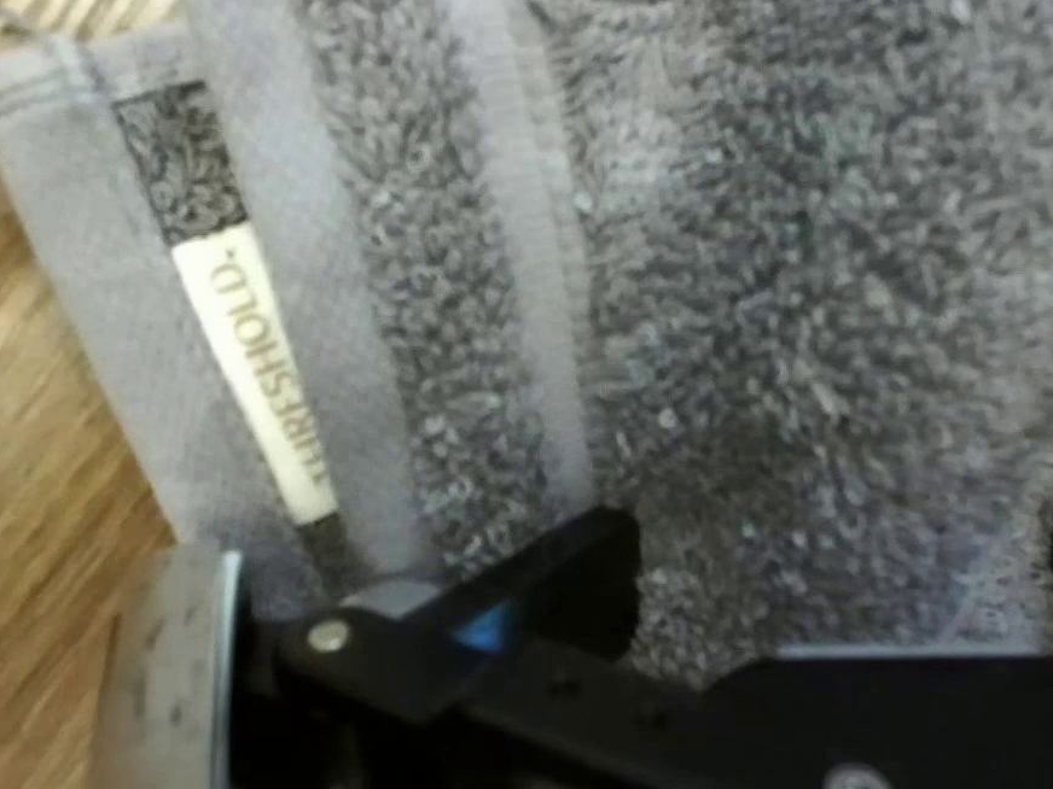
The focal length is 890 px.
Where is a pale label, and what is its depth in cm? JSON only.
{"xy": [254, 372], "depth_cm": 11.6}
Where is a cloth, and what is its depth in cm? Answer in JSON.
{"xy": [827, 223], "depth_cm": 11.8}
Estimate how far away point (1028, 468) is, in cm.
13.6
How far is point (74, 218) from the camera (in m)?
0.107
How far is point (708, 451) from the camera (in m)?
0.129
